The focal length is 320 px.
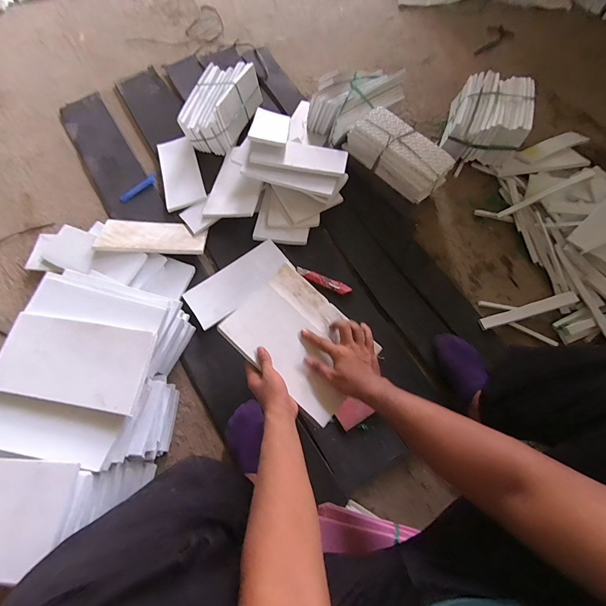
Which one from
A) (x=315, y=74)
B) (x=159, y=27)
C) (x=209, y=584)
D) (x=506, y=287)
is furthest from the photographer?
(x=159, y=27)

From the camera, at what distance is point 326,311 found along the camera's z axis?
0.666m

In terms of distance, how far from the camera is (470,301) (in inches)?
33.56

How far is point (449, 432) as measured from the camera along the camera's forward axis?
1.445 ft

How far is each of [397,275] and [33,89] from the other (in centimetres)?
144.1

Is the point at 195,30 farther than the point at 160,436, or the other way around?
the point at 195,30

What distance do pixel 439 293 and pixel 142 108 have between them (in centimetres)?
118.2

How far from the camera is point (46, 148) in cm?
108.8

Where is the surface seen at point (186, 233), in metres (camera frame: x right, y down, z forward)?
(-0.332, -0.199, 0.913)

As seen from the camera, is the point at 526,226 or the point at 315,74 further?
the point at 315,74

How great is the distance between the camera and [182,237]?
2.915 ft

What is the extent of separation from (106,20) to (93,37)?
4.08 inches

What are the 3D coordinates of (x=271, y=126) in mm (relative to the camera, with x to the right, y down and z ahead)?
(-97, -533, 973)

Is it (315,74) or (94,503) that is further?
(315,74)

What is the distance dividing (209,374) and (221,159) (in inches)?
28.13

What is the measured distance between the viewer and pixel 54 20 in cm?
129.3

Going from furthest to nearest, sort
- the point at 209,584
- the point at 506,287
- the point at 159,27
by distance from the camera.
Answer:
the point at 159,27
the point at 506,287
the point at 209,584

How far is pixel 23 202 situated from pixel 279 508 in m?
1.183

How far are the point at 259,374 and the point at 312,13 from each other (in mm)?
1507

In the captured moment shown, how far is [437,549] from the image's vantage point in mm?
438

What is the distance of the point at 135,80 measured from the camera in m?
1.190

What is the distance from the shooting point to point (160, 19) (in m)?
1.332

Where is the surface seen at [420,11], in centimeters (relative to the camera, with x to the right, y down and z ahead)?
(47.6, -117.9, 129.7)
